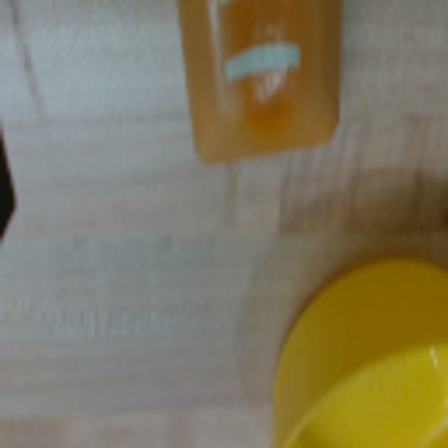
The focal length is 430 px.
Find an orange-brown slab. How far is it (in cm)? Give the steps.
Pixel: (257, 75)
Opposite edges: (187, 82), (337, 82)
Span in pixels = 337 - 187 = 150 px
True span ≈ 4.3 cm
Distance from the camera = focal length × true span / span in pixels = 430 × 4.3 / 150 = 12.3 cm
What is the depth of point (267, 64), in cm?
11.2
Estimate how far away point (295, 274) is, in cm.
17.2
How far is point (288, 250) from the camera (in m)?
0.17
